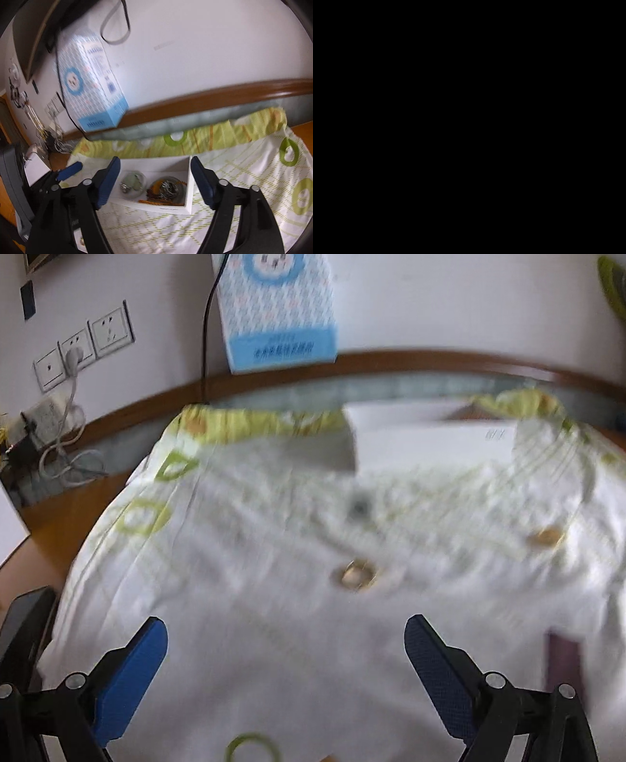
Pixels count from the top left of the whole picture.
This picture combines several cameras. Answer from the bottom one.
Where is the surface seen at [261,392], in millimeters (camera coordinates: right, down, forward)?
(-80, -189, 447)

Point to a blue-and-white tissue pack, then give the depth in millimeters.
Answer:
(278, 291), 308 millimeters

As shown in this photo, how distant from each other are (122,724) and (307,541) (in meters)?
0.174

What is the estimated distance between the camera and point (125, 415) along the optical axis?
429 millimetres

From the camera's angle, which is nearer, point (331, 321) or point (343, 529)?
point (343, 529)

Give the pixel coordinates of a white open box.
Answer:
[429,445]

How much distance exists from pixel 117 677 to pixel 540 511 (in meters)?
0.298

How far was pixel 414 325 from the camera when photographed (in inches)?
15.87

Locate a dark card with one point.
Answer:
[565, 661]

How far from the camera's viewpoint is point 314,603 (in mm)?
169

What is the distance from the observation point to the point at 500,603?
14.4 cm

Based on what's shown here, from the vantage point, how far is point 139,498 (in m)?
0.286

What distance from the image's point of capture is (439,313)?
38.9cm

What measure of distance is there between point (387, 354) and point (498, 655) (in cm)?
42.0

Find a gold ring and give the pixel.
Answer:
(358,575)

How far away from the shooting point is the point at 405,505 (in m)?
0.237

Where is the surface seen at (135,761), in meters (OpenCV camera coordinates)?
(-0.087, 0.126, 0.086)

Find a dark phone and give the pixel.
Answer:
(21, 641)

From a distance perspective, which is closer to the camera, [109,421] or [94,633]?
[94,633]

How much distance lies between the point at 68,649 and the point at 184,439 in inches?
12.24

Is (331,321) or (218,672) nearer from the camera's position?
(218,672)

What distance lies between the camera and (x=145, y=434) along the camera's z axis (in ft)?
1.509
